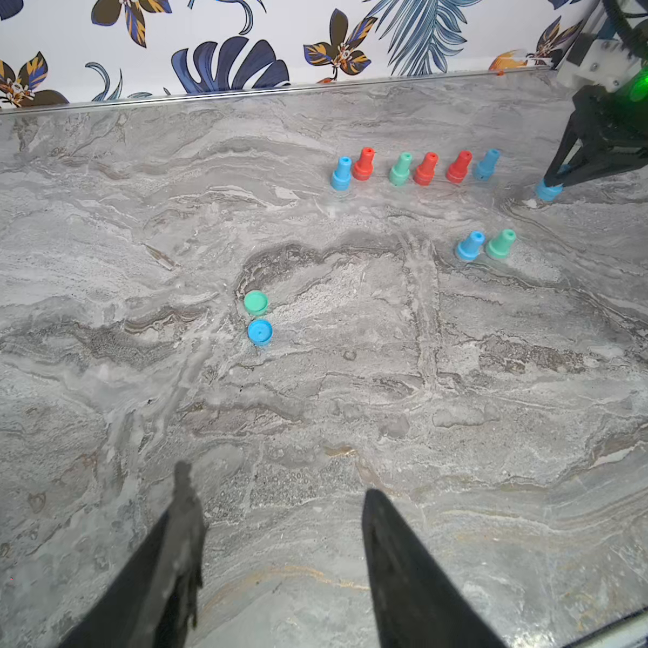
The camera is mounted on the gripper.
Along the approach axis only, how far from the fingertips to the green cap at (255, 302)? 29.6 centimeters.
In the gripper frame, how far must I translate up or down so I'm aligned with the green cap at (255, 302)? Down 9.0 centimeters.
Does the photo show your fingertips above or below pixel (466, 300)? Below.
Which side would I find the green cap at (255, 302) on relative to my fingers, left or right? Left.
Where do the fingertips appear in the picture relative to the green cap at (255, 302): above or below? Below.
